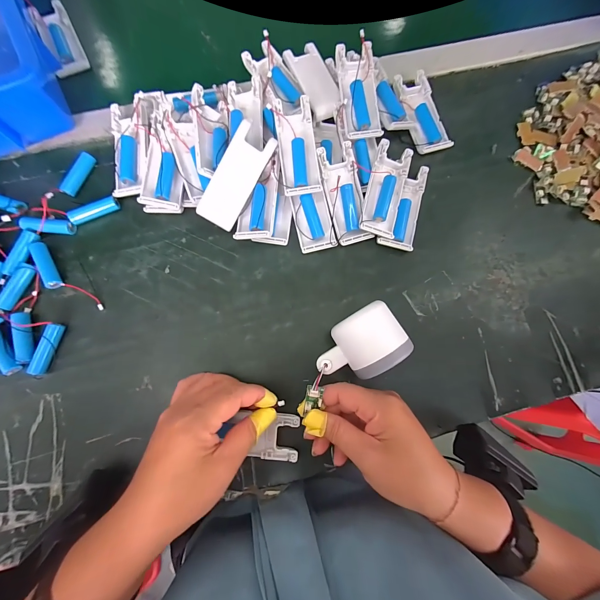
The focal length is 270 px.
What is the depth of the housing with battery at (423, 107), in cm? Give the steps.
Edge pixels: (399, 74), (431, 152)
Real size ≈ 10.3 cm
Size in pixels = sqrt((431 - 399)^2 + (152 - 74)^2) = 84 px
Depth = focal length * real size / size in pixels = 270 * 10.3 / 84 = 33.1 cm
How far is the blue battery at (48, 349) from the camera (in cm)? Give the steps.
Edge pixels: (57, 323), (35, 376)
Real size ≈ 5.6 cm
Size in pixels = sqrt((57 - 35)^2 + (376 - 323)^2) = 57 px
Depth = focal length * real size / size in pixels = 270 * 5.6 / 57 = 26.5 cm
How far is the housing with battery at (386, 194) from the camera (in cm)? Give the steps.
Edge pixels: (388, 140), (366, 231)
Real size ≈ 10.4 cm
Size in pixels = sqrt((388 - 366)^2 + (231 - 140)^2) = 94 px
Depth = focal length * real size / size in pixels = 270 * 10.4 / 94 = 29.9 cm
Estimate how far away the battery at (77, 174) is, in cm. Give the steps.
Edge pixels: (90, 155), (65, 194)
Real size ≈ 5.2 cm
Size in pixels = sqrt((90 - 65)^2 + (194 - 155)^2) = 46 px
Depth = focal length * real size / size in pixels = 270 * 5.2 / 46 = 30.5 cm
